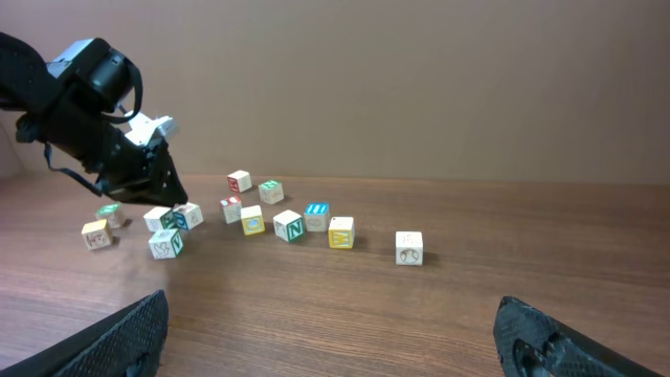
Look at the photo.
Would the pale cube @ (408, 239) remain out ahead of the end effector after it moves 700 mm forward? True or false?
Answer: False
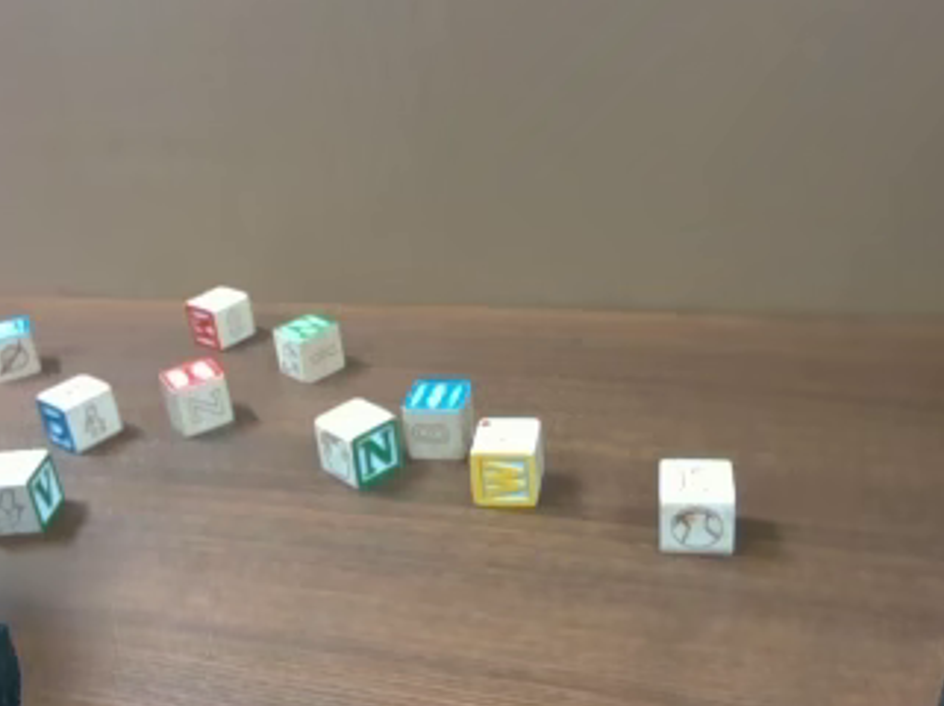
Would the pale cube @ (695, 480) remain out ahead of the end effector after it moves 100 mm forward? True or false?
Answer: True
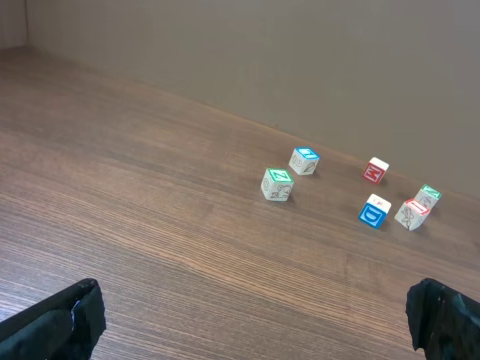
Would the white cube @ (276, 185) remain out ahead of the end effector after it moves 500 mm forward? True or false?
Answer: False
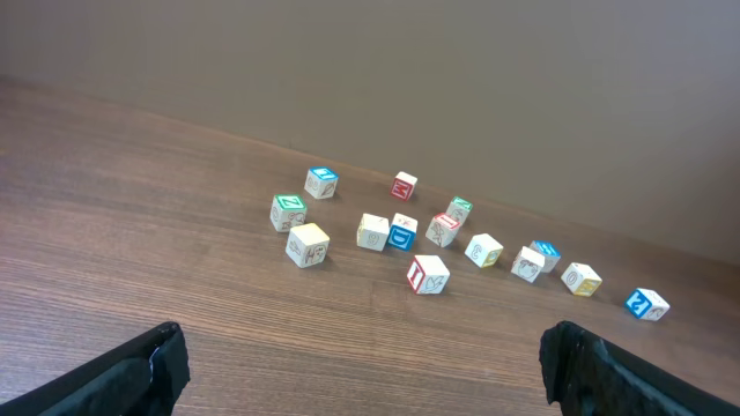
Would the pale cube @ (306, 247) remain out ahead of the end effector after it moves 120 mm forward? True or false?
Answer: True
